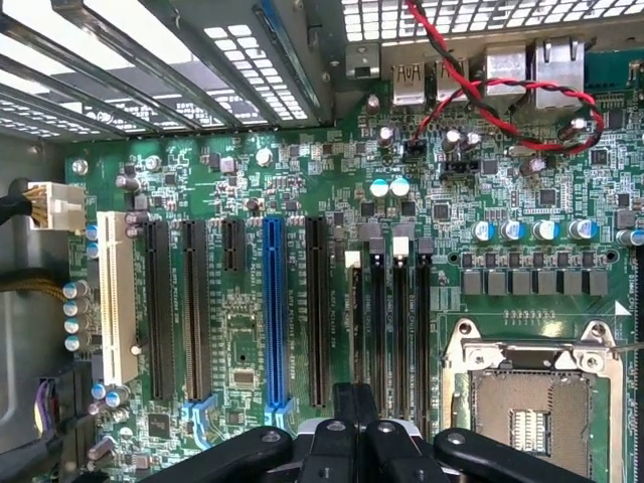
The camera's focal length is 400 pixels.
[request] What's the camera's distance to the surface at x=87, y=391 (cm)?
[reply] The surface at x=87, y=391 sits about 20.5 centimeters away.
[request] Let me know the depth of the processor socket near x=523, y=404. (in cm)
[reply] Depth: 17.9 centimeters.
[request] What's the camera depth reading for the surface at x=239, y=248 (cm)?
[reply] Maybe 19.2 centimeters.
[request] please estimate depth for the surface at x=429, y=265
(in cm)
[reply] I'd estimate 17.8 centimeters.
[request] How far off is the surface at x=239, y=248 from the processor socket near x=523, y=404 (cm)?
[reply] Looks like 15.0 centimeters.
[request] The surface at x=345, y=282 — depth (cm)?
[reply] Estimated at 19.0 centimeters.
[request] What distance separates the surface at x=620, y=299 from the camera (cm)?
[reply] That's 17.2 centimeters.
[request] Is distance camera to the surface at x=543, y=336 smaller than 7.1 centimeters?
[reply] no
